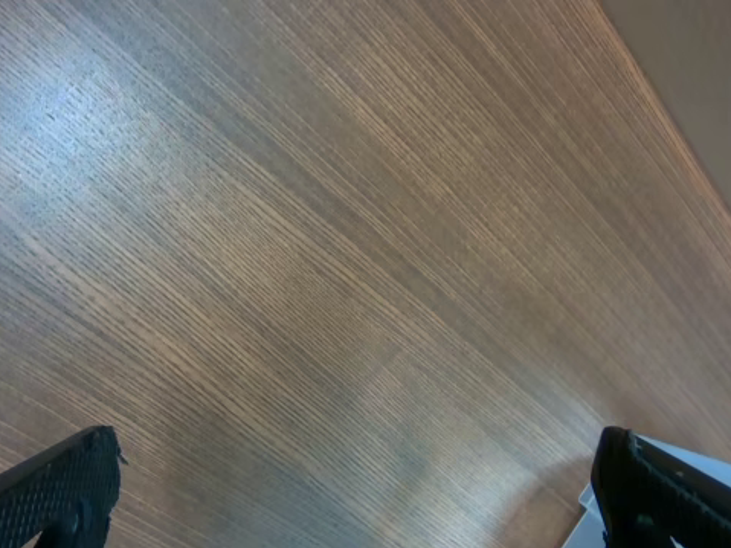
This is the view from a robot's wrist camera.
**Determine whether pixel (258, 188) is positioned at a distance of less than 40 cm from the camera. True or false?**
True.

